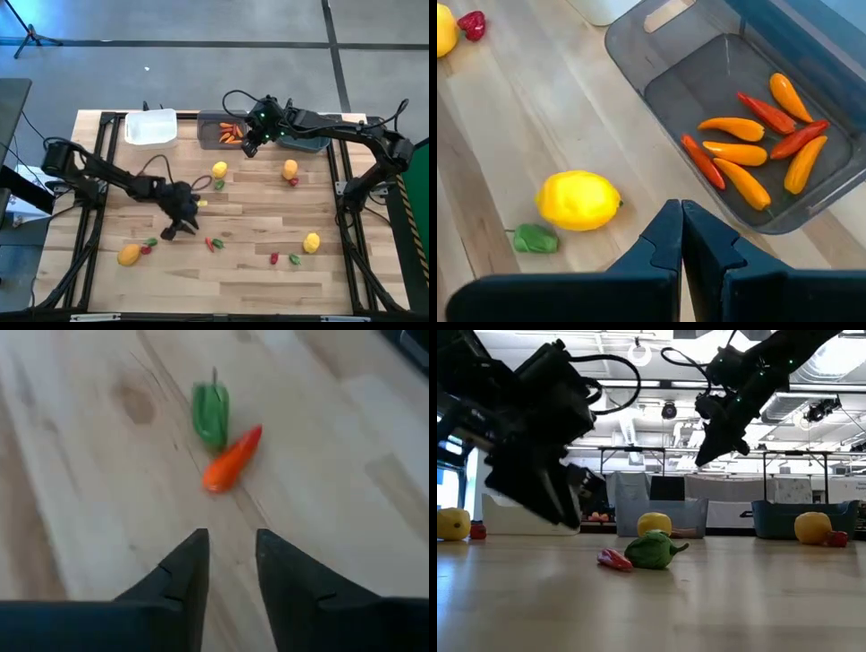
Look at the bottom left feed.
How far forward, along the gripper's axis, is the red-orange chili @ x=230, y=469 from the tips of the jaws, in inches? 2.1 inches.
What vertical correction in the tool frame aligns the tool tip with the red-orange chili @ x=230, y=469, in inches? Up: 0.6 inches.
